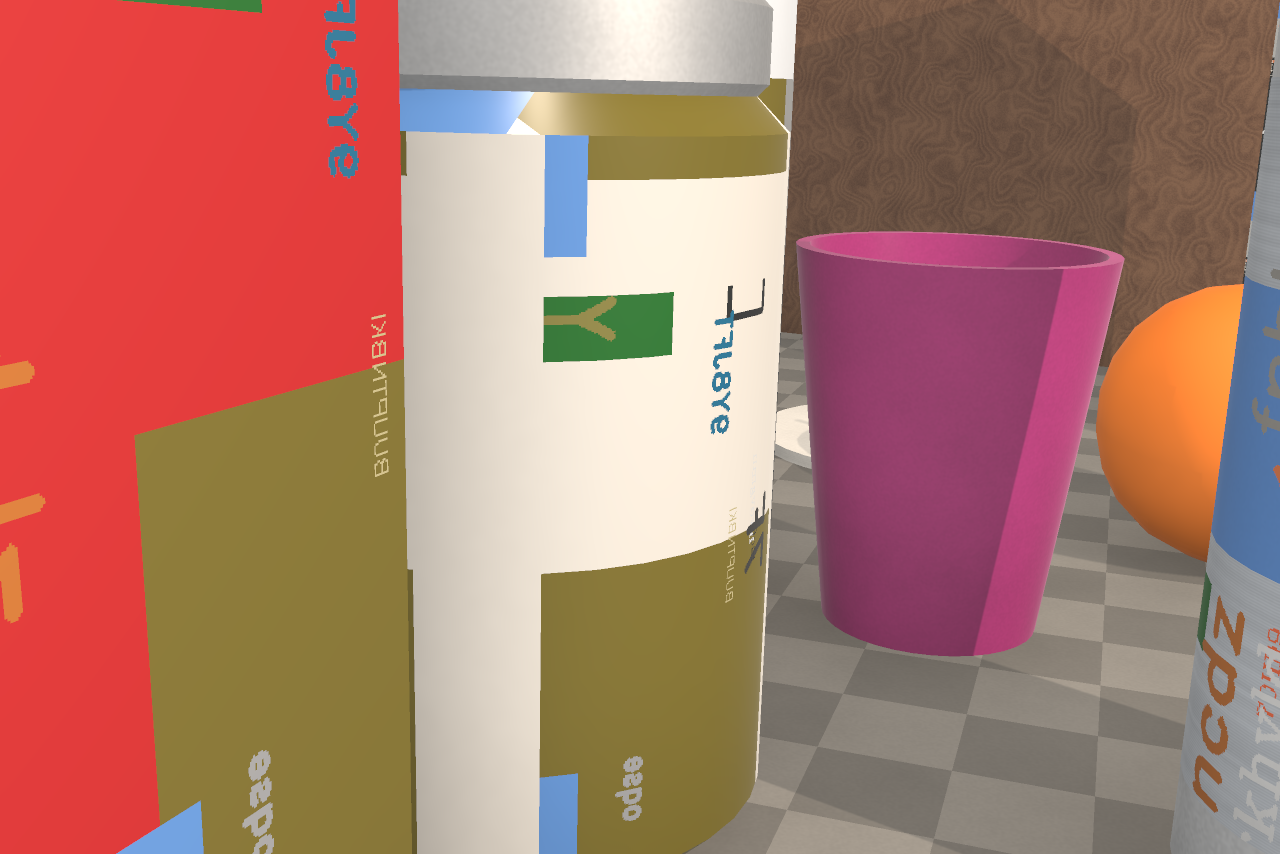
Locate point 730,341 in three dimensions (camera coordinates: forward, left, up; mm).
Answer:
(194, -13, 12)

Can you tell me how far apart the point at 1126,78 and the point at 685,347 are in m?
0.48

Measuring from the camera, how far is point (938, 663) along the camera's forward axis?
29.6 centimetres

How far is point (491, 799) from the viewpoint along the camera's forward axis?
0.637 feet

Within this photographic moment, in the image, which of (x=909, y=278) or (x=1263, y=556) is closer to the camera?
(x=1263, y=556)

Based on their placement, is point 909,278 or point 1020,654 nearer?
point 909,278

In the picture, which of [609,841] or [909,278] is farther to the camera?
[909,278]

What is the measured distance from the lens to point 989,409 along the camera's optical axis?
0.917 feet

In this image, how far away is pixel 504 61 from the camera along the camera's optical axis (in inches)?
6.82

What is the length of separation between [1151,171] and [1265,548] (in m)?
0.45

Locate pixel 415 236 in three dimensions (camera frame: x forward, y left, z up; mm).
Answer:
(176, 29, 25)

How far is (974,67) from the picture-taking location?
62.8 centimetres

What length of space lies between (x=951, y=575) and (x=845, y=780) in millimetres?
65

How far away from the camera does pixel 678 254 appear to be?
18.4 centimetres

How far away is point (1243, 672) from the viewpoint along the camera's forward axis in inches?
7.81

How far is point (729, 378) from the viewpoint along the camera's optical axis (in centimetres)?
19.6

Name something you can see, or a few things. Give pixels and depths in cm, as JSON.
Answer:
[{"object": "jar", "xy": [587, 416], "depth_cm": 18.3}]

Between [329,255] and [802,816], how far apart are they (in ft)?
0.46
